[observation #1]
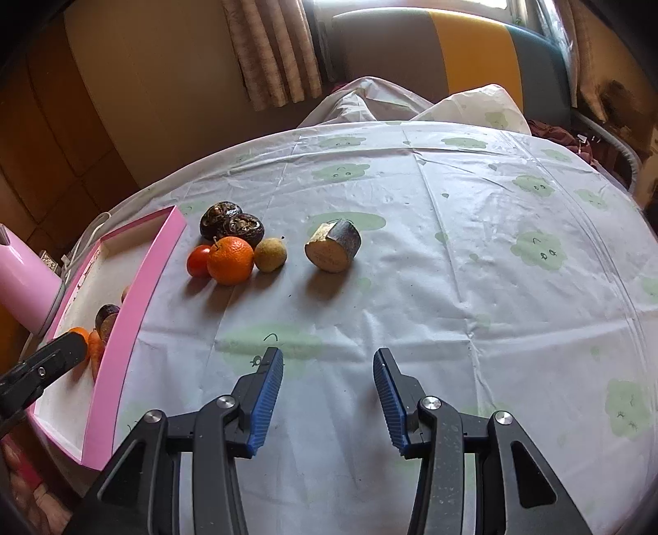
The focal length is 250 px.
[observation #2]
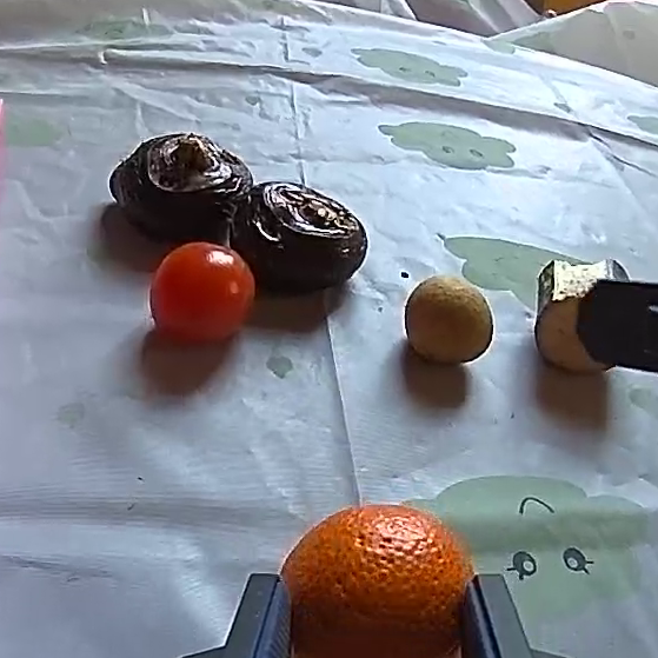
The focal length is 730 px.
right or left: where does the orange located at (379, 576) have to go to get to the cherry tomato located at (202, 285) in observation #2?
left

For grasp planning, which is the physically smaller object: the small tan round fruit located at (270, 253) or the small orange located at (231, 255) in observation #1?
the small tan round fruit

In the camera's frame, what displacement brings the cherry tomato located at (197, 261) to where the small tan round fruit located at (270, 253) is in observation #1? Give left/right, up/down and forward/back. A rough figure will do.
right 3 in, up 0 in, back 1 in

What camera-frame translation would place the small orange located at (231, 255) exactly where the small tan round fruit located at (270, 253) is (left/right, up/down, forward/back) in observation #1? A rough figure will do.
right 1 in, up 0 in, forward 0 in

